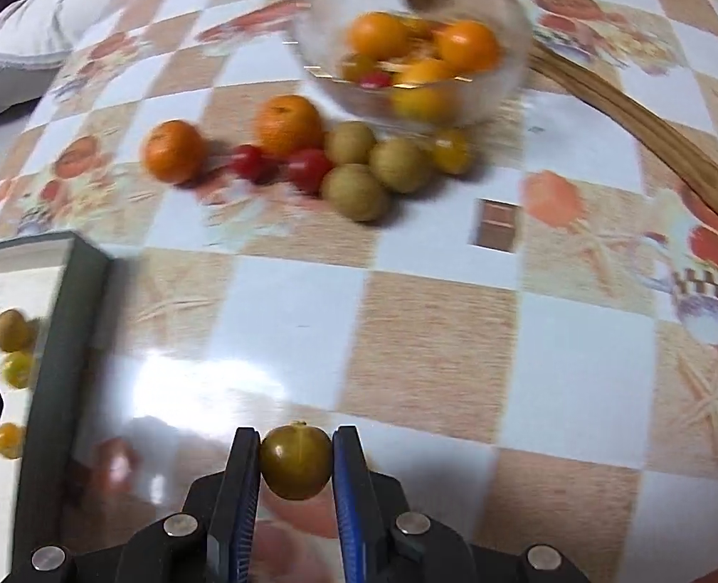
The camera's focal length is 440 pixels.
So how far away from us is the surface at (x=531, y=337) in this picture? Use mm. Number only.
168
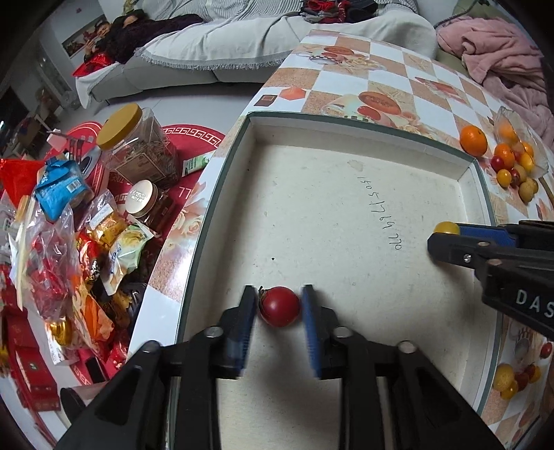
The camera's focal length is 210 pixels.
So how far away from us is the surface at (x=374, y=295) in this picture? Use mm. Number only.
125
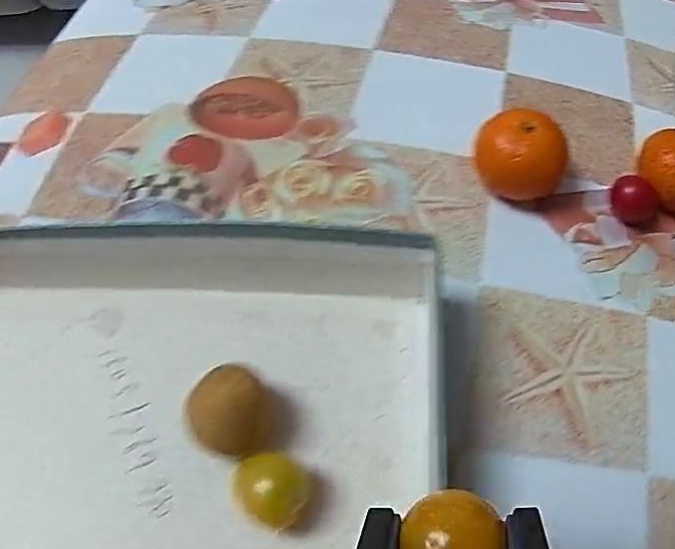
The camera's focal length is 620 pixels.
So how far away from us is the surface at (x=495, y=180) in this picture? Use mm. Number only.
234
